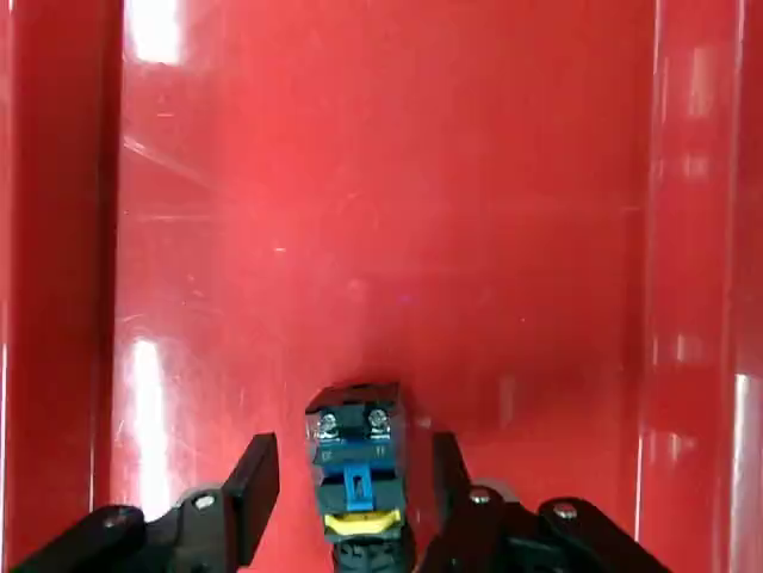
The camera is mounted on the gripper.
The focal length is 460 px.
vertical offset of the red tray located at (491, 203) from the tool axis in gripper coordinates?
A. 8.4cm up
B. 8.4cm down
A
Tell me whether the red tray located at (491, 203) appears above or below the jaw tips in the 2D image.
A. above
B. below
A
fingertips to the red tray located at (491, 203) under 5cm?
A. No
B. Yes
A
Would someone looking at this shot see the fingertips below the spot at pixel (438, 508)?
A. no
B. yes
A
